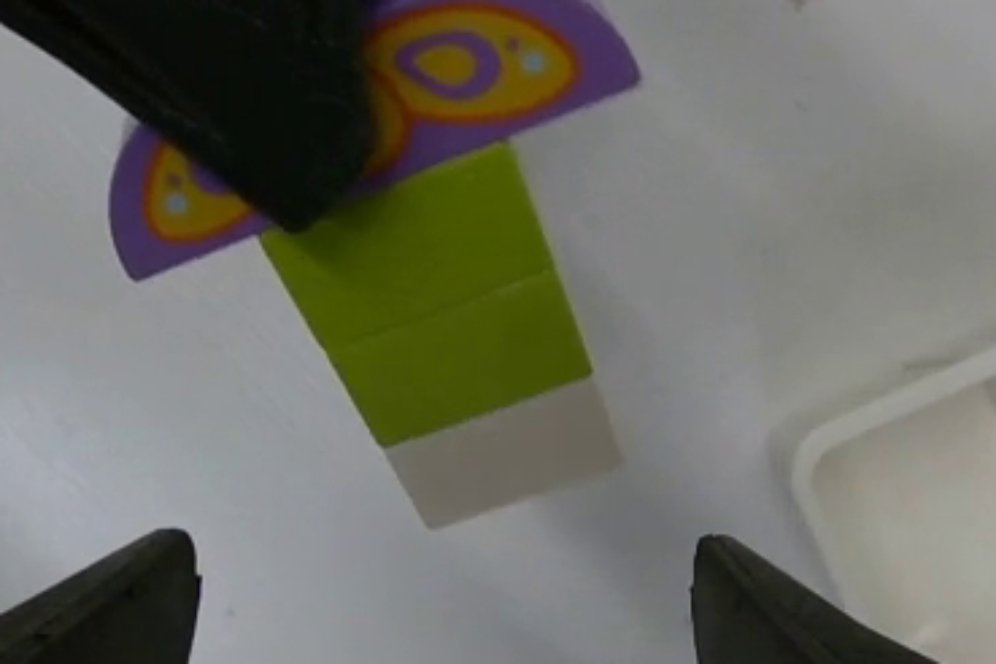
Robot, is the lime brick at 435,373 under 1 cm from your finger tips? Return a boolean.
False

